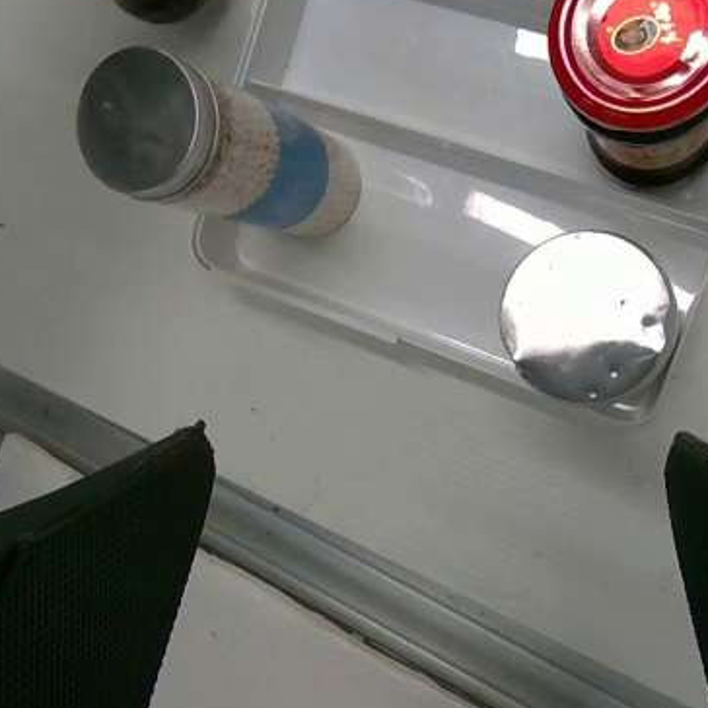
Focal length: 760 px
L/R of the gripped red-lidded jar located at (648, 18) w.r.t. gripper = right
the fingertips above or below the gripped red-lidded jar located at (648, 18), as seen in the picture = below
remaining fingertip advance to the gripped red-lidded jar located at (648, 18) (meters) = 0.167
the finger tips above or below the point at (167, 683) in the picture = above
